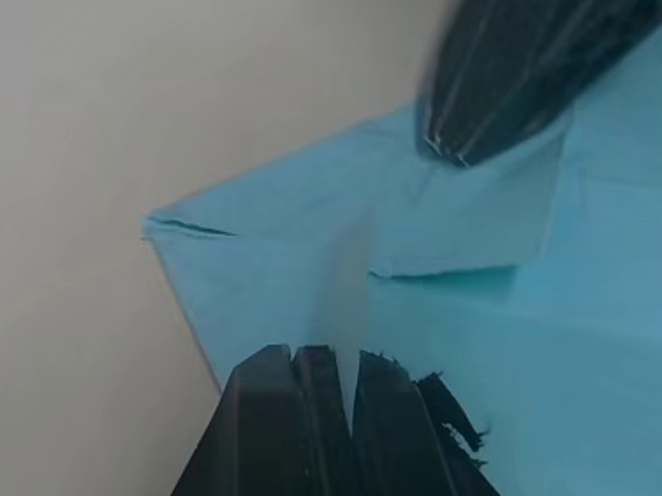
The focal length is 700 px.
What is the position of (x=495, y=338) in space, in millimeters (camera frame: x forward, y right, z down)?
(101, 23, 13)

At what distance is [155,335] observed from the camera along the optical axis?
11.9cm

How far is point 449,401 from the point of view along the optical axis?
0.319 feet

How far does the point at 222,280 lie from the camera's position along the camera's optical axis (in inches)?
4.40

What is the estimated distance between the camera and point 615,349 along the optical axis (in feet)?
0.325

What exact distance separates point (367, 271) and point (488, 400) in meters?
0.026

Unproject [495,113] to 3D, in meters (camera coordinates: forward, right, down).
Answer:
(0.108, 0.024, -0.020)

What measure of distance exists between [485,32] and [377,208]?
0.031 m

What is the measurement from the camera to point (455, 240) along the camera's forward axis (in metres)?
0.111

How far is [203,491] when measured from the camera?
0.208 feet

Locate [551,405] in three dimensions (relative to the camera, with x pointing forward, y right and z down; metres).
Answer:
(0.095, 0.030, 0.021)

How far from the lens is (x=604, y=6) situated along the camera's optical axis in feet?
0.336

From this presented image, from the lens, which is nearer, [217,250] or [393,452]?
[393,452]

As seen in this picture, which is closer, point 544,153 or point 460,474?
point 460,474

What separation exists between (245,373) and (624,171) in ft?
0.235

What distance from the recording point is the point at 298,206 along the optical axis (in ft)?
0.389

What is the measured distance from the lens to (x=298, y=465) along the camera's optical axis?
0.209 ft

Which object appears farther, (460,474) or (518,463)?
(518,463)

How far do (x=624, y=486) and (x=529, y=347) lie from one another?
2.2 centimetres

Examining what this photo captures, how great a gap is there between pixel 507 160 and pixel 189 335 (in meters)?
0.060
